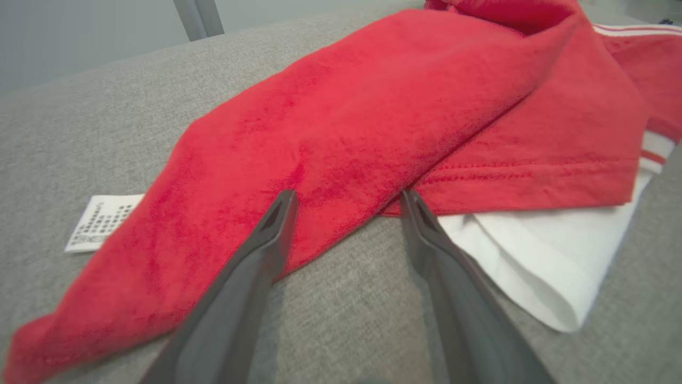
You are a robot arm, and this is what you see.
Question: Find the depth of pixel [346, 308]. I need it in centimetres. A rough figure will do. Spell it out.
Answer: eight centimetres

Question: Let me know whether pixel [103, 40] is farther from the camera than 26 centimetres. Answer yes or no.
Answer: yes

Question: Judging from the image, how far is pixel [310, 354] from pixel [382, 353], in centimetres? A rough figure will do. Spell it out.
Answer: two centimetres

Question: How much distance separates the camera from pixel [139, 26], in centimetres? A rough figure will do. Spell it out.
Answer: forty-five centimetres

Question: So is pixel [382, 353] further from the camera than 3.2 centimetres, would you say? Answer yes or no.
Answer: yes

